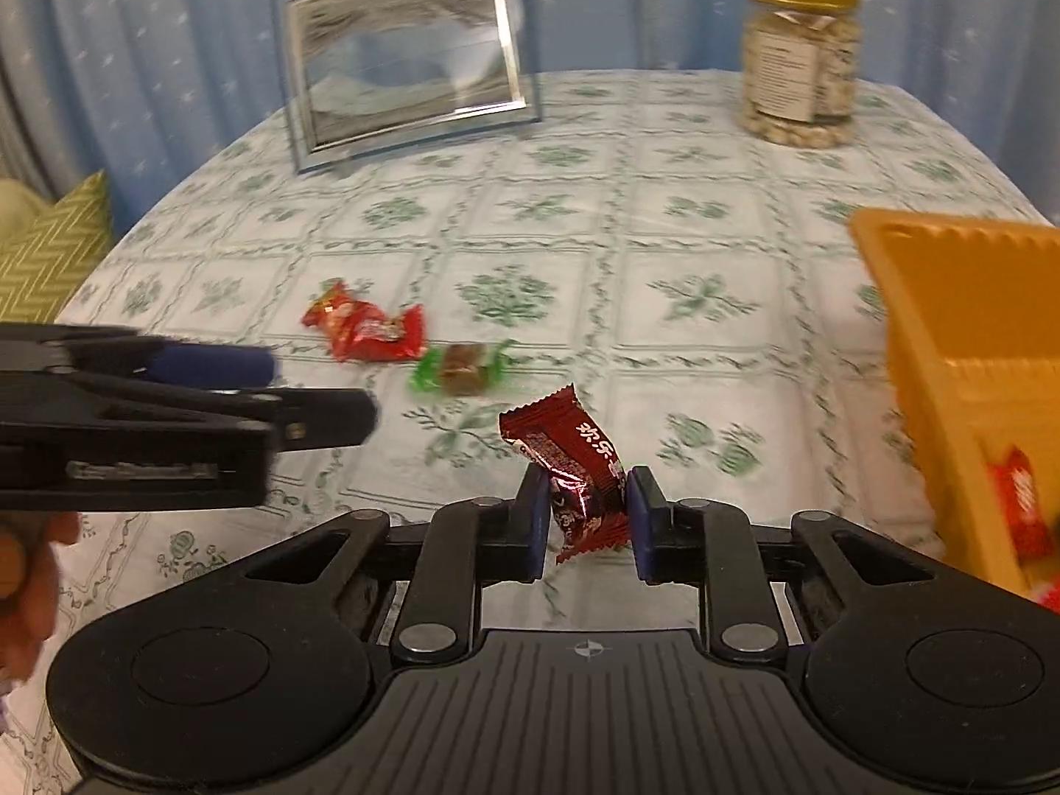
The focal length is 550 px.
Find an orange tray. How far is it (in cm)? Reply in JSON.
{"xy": [1033, 337], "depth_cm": 20.7}
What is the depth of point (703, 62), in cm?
62.1
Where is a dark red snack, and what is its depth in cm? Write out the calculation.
Location: (550, 430)
Endpoints: (539, 400), (604, 547)
Size in pixels = sqrt((604 - 539)^2 + (547 - 400)^2) = 161 px
Actual size: about 4.3 cm
Depth = focal length * actual size / size in pixels = 550 * 4.3 / 161 = 14.7 cm
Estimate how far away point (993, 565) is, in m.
0.093
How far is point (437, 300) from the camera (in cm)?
28.0
